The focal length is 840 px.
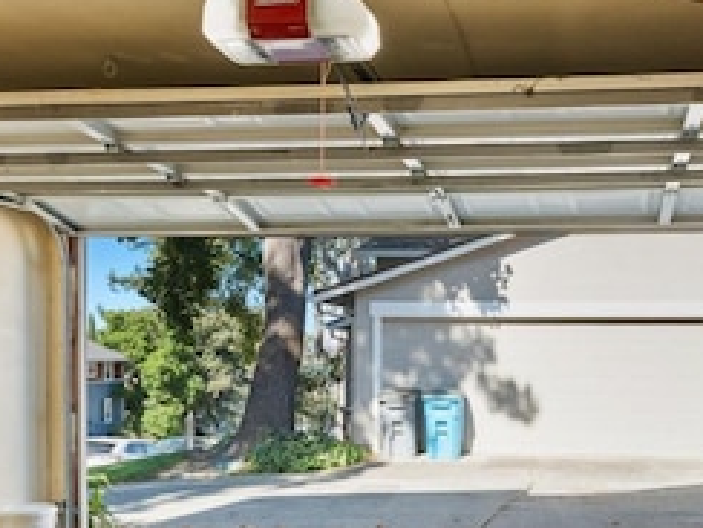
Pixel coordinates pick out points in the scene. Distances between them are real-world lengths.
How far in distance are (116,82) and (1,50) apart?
57 centimetres

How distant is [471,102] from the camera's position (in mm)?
3681

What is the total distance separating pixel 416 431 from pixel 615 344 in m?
3.39

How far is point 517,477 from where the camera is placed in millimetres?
10388

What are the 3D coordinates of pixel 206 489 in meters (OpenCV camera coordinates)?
(-1.71, 2.80, 10.63)

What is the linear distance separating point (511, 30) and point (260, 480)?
28.3ft

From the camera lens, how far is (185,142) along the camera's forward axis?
15.3ft

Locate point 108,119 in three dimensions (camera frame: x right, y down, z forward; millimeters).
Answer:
(-1048, -622, 4216)

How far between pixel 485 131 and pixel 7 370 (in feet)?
13.2

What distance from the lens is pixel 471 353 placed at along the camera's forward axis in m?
13.1

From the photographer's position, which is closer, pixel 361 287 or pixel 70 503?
pixel 70 503

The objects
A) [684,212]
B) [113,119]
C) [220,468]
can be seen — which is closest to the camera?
[113,119]

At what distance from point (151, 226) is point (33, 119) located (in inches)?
88.8

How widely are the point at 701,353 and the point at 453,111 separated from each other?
9738 mm

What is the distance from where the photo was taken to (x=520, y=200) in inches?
209

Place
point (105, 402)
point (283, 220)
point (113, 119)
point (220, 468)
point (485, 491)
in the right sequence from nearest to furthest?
1. point (113, 119)
2. point (283, 220)
3. point (485, 491)
4. point (220, 468)
5. point (105, 402)

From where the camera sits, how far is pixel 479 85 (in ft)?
11.9

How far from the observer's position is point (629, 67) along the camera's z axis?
4.20 m

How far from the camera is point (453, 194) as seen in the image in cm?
521

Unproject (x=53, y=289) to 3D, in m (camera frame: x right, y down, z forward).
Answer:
(-2.14, 0.24, 6.86)

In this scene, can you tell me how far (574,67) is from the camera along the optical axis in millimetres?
4302

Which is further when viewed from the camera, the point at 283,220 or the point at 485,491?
the point at 485,491

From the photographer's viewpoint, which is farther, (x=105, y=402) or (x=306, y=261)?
(x=105, y=402)
